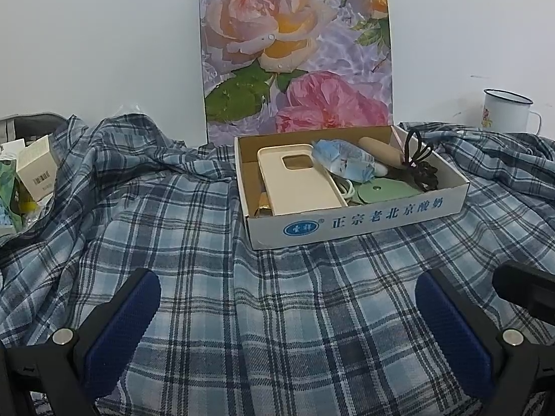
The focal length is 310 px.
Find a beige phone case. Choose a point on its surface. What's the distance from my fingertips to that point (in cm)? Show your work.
Where the fingertips would meet: at (289, 261), depth ≈ 13.1 cm
Beige phone case: at (293, 189), depth ≈ 32.4 cm
Ahead = object depth - fingertip depth = 32.4 - 13.1 = 19.3 cm
Right of the fingertips ≈ 0.4 cm
Down from the fingertips ≈ -2.6 cm
Total distance = sqrt(ahead^2 + right^2 + down^2) = sqrt(19.3^2 + 0.4^2 + (-2.6)^2) = 19.5 cm
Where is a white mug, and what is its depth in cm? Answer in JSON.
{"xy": [505, 112], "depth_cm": 44.8}
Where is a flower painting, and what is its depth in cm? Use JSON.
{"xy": [296, 42], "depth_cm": 42.9}
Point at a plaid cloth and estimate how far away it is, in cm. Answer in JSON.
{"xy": [307, 348], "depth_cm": 18.3}
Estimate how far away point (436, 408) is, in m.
0.130
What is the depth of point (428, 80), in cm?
53.3
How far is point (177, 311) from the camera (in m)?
0.213
